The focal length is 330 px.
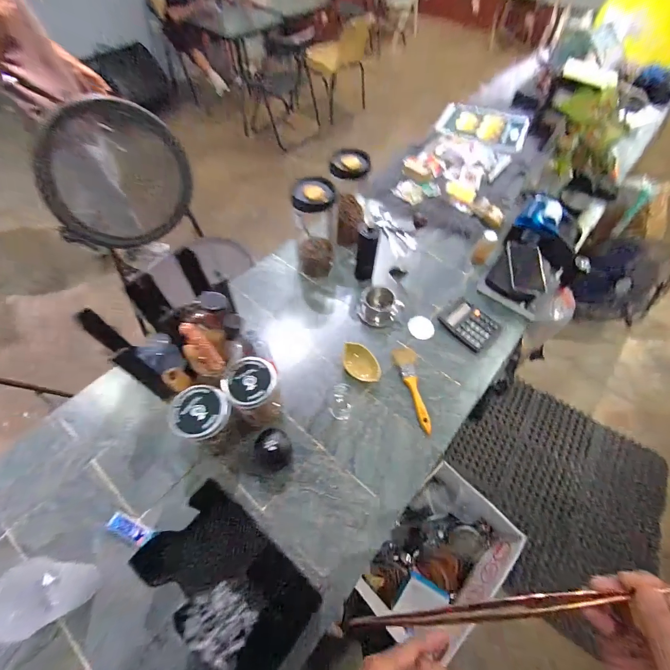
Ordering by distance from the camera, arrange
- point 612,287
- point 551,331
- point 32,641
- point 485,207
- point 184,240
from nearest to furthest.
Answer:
point 32,641
point 485,207
point 184,240
point 551,331
point 612,287

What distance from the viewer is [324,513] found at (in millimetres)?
580

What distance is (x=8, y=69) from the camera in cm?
129.4

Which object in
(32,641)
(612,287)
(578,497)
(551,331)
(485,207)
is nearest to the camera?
(32,641)

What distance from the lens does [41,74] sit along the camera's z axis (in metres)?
1.412

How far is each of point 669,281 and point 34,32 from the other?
131.81 inches

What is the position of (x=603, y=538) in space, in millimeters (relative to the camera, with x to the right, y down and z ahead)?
(1167, 881, 1424)

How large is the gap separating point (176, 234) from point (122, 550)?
1.049 metres

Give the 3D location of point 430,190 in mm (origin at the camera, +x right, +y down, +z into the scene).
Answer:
(311, -468, 1063)

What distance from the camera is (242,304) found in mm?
823

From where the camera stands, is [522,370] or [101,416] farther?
[522,370]

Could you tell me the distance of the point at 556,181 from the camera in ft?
3.529

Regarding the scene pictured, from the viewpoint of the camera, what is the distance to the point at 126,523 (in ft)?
1.823

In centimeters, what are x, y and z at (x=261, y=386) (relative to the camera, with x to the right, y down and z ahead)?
(-12.7, 8.9, 56.3)

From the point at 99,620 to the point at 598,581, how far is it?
65.5 cm

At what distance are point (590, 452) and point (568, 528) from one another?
1.316 feet

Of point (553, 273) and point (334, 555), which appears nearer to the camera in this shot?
point (334, 555)

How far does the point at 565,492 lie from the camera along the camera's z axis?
155.6 cm

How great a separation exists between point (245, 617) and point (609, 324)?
8.465 ft

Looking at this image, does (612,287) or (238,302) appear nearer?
(238,302)

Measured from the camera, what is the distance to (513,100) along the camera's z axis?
4.579ft

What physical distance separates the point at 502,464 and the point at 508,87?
1.715 metres

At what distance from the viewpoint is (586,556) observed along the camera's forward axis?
1388mm
